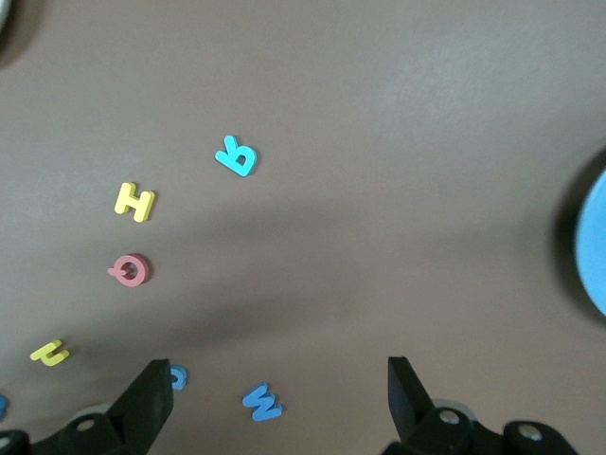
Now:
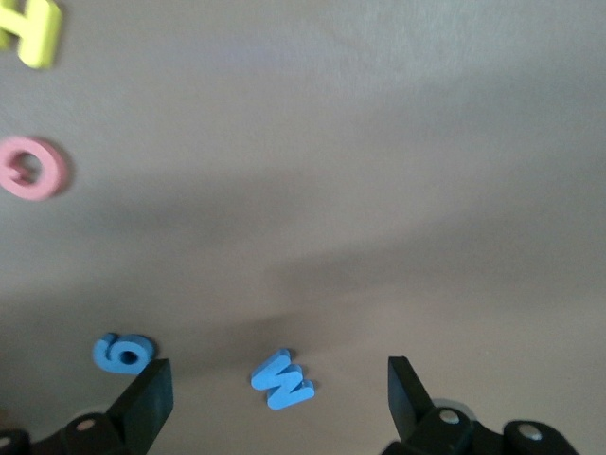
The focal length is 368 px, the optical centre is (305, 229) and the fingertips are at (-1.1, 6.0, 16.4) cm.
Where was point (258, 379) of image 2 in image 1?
[247, 400]
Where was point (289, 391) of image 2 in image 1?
[265, 410]
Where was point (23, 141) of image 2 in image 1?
[128, 257]
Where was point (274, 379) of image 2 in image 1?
[257, 401]
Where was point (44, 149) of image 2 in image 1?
[138, 259]
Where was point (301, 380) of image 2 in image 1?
[273, 403]
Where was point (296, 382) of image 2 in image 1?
[270, 404]
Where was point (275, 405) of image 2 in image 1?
[256, 418]
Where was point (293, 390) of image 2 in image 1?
[268, 409]
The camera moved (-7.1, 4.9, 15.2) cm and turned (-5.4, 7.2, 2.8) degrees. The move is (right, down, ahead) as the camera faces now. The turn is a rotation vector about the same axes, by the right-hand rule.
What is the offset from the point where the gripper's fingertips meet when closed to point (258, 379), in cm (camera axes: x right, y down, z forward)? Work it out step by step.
Match in image 1: (247, 400)
Lens distortion: small
Corrected for the turn = (247, 400) rotated by (5.4, -7.2, -2.8) degrees = (209, 367)
Shift in x = 209 - 258 = -49 px
Pixels from centre = 209 - 305 = -96 px
Depth = (focal length * move right - pixels from centre * move ahead) / shift = (368 * (-7.1) - (-96) * 15.2) / (-49) = (-2612.8 - (-1459.2)) / (-49) = -1153.6 / (-49) = 23.5 cm
Right of the camera = (x - centre x) * depth / focal length = (258 - 305) * 23.5 / 368 = -3.0 cm
Down from the camera = (y - centre y) * depth / focal length = (379 - 229) * 23.5 / 368 = 9.6 cm
From the fingertips = (right, down, depth) - fingertips = (-3.0, 9.6, 23.5) - (-1.1, 6.0, 16.4) = (-1.9, 3.6, 7.1) cm
Between the fingers? no
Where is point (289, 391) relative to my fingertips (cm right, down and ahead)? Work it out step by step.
Match in image 1: (265, 410)
Lens distortion: small
Corrected for the turn = (265, 410) rotated by (5.4, -7.2, -2.8) degrees = (228, 375)
Shift in x = 228 - 289 = -61 px
Pixels from centre = 228 - 305 = -77 px
Depth = (focal length * move right - pixels from centre * move ahead) / shift = (368 * (-7.1) - (-77) * 15.2) / (-61) = (-2612.8 - (-1170.4)) / (-61) = -1442.4 / (-61) = 23.6 cm
Right of the camera = (x - centre x) * depth / focal length = (289 - 305) * 23.6 / 368 = -1.0 cm
Down from the camera = (y - centre y) * depth / focal length = (391 - 229) * 23.6 / 368 = 10.4 cm
From the fingertips = (right, down, depth) - fingertips = (-1.0, 10.4, 23.6) - (-1.1, 6.0, 16.4) = (0.1, 4.4, 7.2) cm
Between the fingers? no
